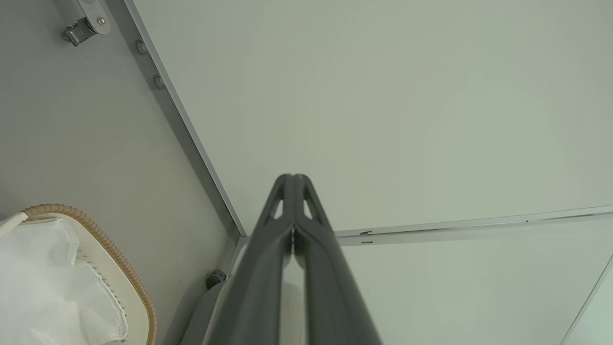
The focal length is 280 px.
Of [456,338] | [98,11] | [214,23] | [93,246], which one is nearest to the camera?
[93,246]

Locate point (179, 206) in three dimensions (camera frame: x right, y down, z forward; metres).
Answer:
(-0.349, 0.093, 0.748)

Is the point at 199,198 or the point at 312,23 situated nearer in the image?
the point at 312,23

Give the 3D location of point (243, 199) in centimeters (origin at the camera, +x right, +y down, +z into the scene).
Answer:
(-19.6, 8.5, 85.8)

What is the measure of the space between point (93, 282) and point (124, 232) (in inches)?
7.37

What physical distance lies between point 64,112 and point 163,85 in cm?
30.8

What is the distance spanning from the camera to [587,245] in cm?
83.0

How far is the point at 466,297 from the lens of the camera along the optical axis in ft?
3.326

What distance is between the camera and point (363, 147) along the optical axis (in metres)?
0.723

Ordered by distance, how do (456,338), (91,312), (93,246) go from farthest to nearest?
(456,338) > (91,312) > (93,246)

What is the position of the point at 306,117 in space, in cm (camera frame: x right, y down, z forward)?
(0.0, -13.4, 68.7)

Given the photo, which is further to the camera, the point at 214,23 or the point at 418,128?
the point at 418,128

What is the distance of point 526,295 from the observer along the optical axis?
98.0 cm

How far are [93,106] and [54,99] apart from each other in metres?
0.078

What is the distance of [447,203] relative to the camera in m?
0.804

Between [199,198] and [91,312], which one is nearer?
[91,312]

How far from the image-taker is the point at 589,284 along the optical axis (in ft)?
3.022

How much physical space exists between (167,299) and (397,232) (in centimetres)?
67.3

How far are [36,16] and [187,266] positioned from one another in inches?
25.26

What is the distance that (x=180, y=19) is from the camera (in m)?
0.573

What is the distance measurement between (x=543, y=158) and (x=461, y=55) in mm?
346

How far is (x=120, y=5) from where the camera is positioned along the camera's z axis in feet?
2.023

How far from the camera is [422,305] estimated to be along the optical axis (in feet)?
3.494
